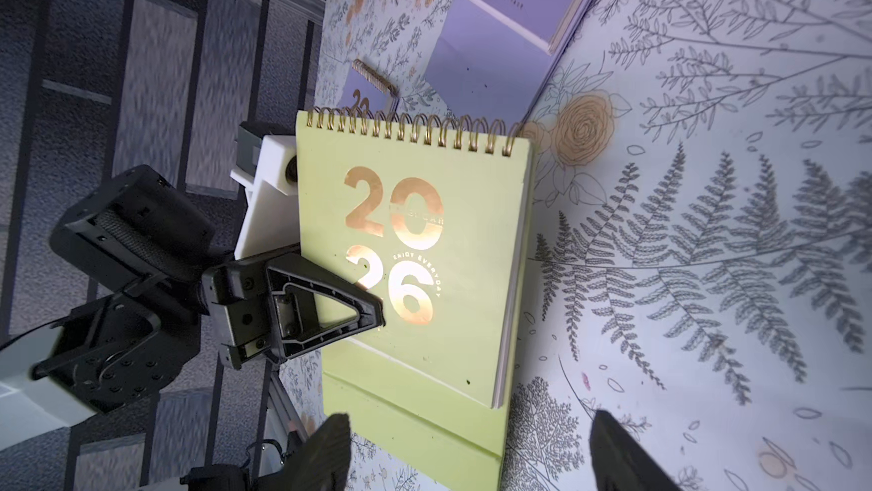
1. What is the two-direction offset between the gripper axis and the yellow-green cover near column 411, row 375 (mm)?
left by 35mm and down by 79mm
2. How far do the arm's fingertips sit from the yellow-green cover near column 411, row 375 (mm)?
126mm
